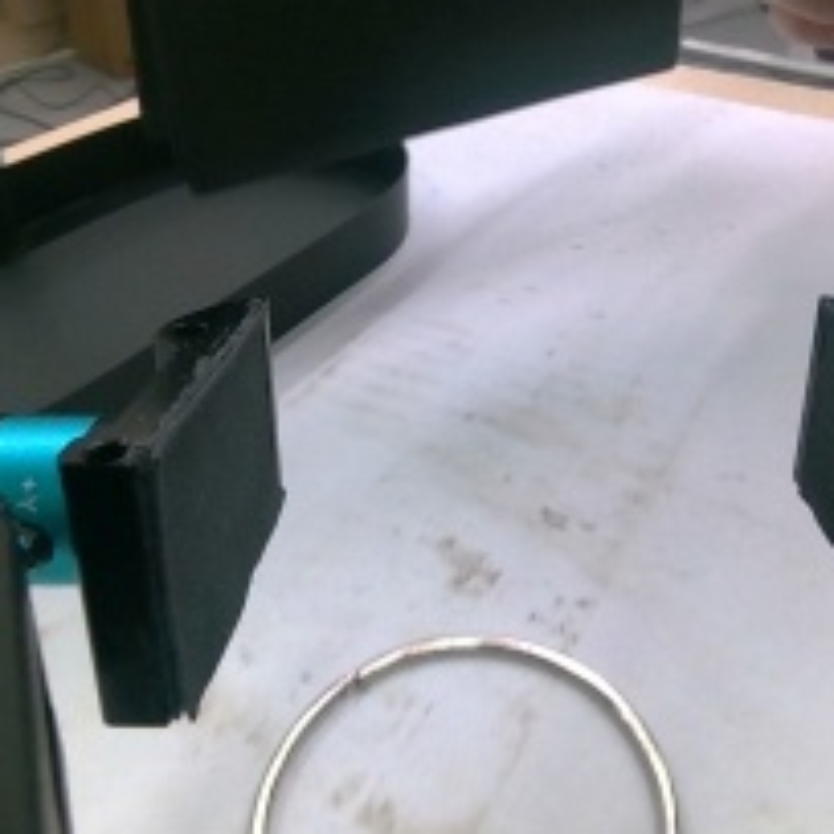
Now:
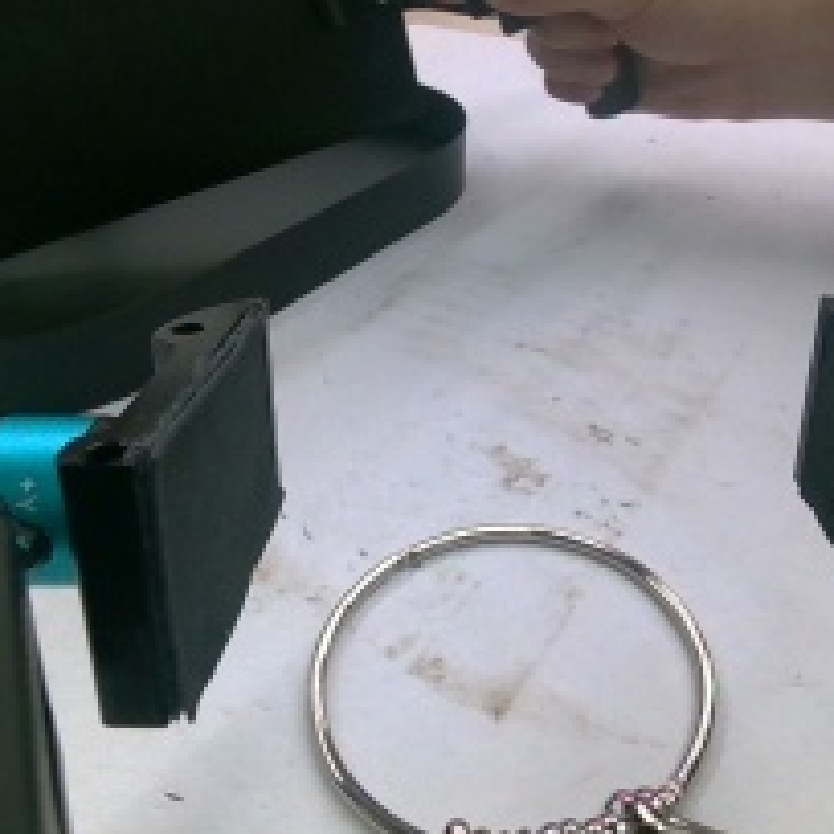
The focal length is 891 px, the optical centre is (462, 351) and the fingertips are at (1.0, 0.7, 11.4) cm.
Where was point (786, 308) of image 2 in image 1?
[744, 358]
